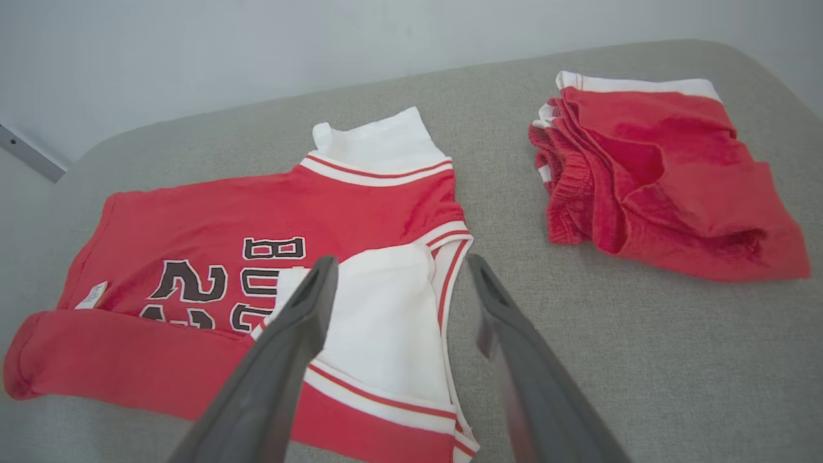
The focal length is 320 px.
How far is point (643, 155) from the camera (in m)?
0.19
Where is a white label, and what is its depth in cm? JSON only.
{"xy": [87, 304], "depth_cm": 29.9}
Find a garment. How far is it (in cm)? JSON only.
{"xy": [661, 188], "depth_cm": 17.4}
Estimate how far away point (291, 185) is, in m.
0.32
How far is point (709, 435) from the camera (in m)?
0.17
